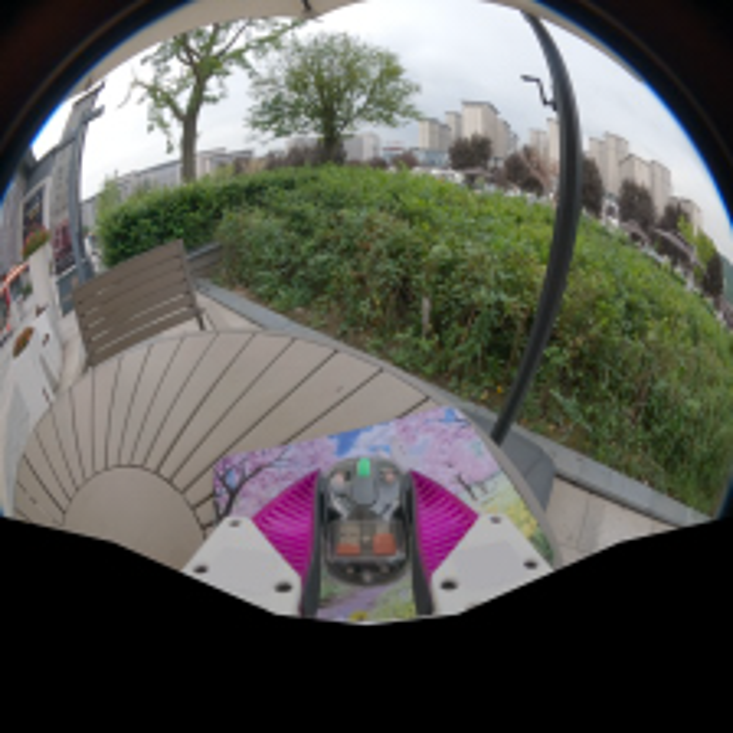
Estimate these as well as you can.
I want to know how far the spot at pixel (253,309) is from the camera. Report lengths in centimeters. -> About 215.0 cm.
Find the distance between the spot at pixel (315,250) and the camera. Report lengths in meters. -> About 2.154 m.
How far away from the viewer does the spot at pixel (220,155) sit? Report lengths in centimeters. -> 374.2 cm or so.
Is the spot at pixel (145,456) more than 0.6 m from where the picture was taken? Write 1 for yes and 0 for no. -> 0
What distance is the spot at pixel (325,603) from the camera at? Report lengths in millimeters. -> About 151 mm from the camera.
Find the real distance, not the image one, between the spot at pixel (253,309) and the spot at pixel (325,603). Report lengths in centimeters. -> It comes to 227.2 cm.
